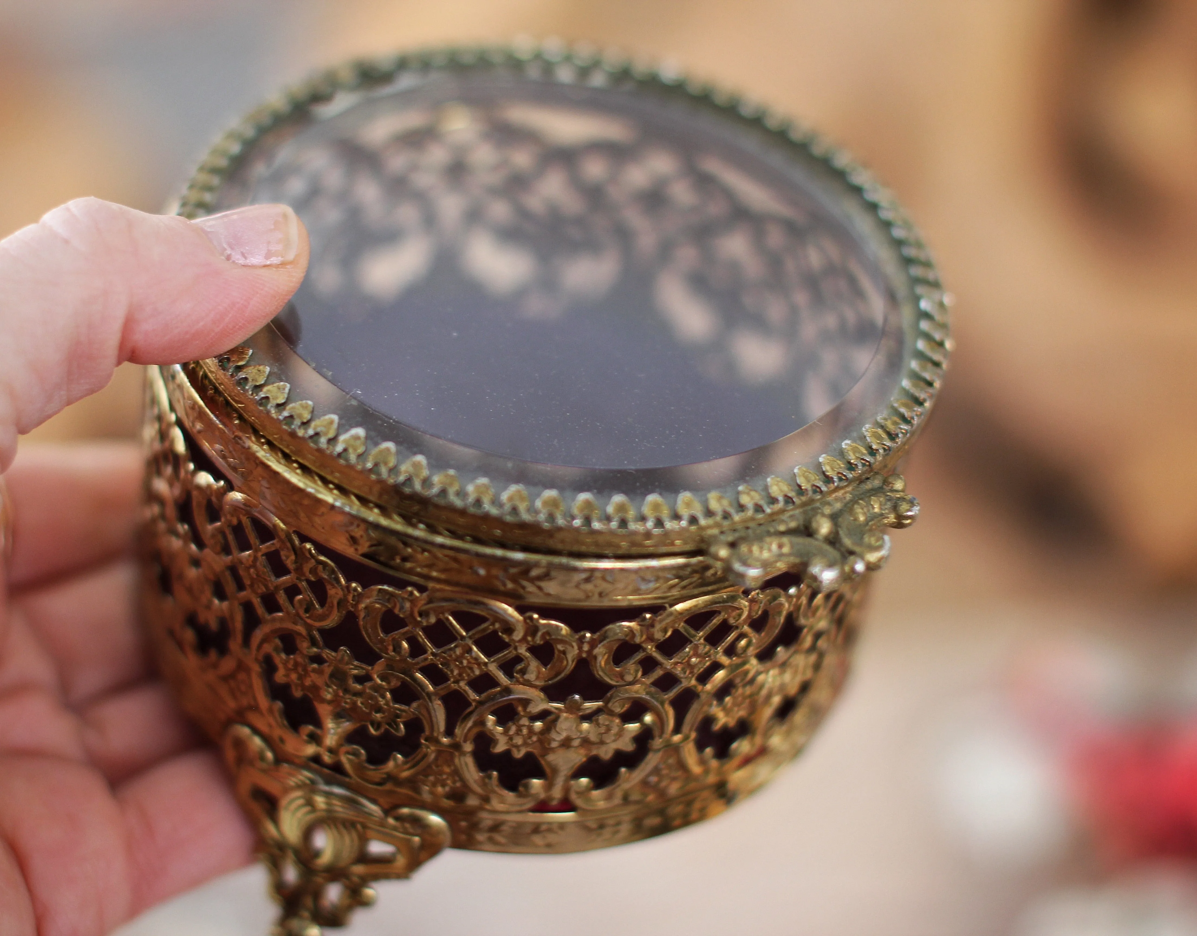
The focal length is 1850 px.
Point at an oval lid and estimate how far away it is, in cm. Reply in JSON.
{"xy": [573, 302], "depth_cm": 24.4}
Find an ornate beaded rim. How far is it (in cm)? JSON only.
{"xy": [548, 501], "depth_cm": 20.2}
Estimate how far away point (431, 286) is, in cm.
24.0
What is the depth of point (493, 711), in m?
0.213
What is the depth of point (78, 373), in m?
0.210
